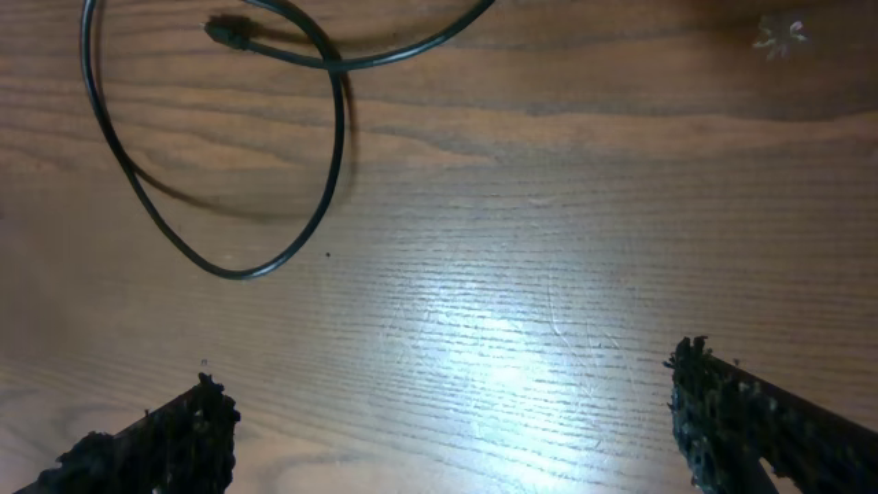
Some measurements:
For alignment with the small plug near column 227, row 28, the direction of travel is left.
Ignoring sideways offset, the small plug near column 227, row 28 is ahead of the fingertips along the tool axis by 0.174 m.
